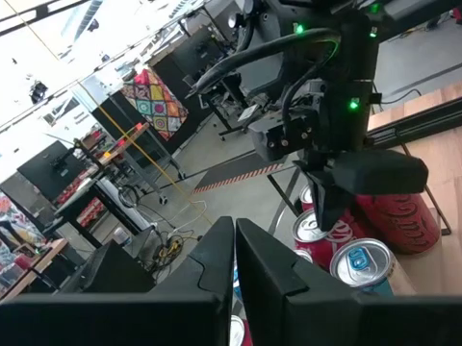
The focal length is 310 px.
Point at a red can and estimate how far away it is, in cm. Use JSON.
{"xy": [398, 214], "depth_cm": 35.5}
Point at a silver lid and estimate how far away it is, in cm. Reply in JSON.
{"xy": [306, 232], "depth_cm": 36.3}
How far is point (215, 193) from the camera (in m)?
3.477
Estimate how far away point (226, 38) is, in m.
4.871
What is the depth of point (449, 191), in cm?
47.8
